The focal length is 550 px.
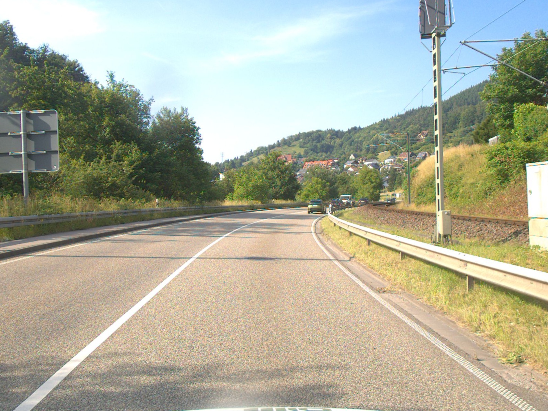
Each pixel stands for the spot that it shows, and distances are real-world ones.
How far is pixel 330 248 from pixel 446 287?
1002cm

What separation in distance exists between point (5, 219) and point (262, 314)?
1224 cm

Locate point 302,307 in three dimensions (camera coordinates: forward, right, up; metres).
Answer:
(8.22, 0.42, -1.44)

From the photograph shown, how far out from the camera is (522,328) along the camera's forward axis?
6.23 meters

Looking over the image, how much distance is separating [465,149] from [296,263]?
1984 inches

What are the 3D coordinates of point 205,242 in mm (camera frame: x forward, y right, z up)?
(19642, -2436, -1261)

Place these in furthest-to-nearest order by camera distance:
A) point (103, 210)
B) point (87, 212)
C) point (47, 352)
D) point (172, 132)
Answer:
point (172, 132), point (103, 210), point (87, 212), point (47, 352)

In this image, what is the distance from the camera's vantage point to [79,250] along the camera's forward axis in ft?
50.6

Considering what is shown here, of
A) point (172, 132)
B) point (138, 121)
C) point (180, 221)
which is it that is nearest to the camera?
point (180, 221)

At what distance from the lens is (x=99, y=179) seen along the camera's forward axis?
1476 inches

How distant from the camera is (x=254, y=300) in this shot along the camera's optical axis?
8.62 metres

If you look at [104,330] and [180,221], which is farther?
[180,221]

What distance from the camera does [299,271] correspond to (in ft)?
40.6

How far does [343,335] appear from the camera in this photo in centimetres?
643

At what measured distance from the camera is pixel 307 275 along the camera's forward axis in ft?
38.3

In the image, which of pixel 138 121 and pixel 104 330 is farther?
pixel 138 121

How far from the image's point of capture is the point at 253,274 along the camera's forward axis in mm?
11772

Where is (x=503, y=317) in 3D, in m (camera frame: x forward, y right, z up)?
(6.82, 2.80, -1.30)

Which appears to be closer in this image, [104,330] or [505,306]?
[104,330]

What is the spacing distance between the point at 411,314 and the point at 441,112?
7.71 meters

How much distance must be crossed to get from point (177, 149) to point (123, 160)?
834 centimetres

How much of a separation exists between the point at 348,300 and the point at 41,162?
16.4 metres

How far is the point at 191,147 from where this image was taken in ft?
161
